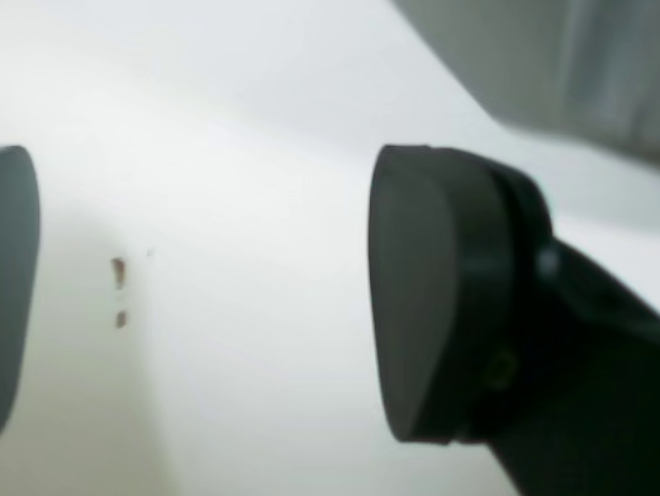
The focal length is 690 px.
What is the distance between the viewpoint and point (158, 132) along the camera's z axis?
0.759 feet

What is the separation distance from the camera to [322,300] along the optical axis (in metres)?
0.219

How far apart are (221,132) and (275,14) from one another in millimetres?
56

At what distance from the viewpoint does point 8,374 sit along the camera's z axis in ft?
0.313

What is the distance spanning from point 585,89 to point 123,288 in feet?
0.556

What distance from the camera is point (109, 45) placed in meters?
0.241

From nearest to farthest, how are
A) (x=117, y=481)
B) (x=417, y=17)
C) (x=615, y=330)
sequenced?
(x=615, y=330), (x=117, y=481), (x=417, y=17)

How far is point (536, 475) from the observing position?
0.089m

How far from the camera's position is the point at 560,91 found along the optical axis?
0.261 m

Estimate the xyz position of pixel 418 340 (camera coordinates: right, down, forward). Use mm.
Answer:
(11, 12, 91)

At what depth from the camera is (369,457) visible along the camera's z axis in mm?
203

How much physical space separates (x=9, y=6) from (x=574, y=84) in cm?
20.6

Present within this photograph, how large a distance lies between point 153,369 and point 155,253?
3.8 cm

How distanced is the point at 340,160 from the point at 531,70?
0.083 meters

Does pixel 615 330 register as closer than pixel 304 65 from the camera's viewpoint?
Yes

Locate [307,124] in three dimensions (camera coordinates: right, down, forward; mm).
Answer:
(-9, -43, 242)

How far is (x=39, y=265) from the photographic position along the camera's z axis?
0.677 feet

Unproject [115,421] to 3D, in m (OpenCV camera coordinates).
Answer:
(-0.062, 0.050, 0.193)

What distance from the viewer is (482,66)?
0.866 feet

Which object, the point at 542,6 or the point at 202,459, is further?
the point at 542,6

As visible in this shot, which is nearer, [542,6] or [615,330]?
[615,330]

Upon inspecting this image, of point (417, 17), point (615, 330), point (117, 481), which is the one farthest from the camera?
point (417, 17)
